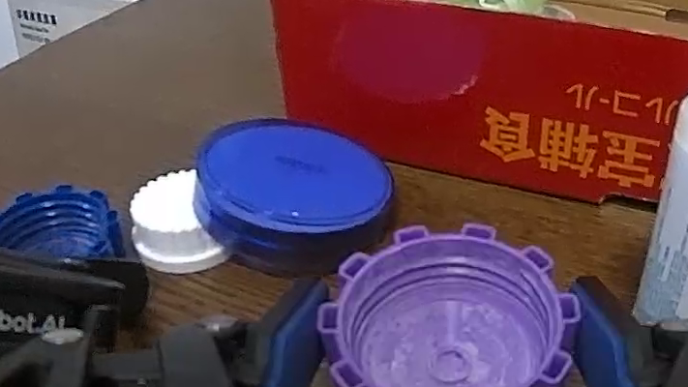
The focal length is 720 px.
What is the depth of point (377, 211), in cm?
22.4
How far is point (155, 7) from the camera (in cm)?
45.6
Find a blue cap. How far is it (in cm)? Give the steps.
Location: (288, 193)
Edges: (197, 174), (387, 221)
Span in the image = √((387 - 197)² + (221 - 174)²) = 196 px
Actual span ≈ 6.2 cm
Distance from the camera = focal length × actual span / span in the image = 720 × 6.2 / 196 = 22.8 cm
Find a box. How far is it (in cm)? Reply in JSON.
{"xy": [675, 2], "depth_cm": 43.2}
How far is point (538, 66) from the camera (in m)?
0.24
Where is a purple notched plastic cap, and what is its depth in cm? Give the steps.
Location: (449, 334)
Edges: (325, 347), (574, 335)
Span in the image = √((574 - 325)² + (347 - 335)²) = 249 px
Actual span ≈ 4.5 cm
Distance from the camera = focal length × actual span / span in the image = 720 × 4.5 / 249 = 13.0 cm
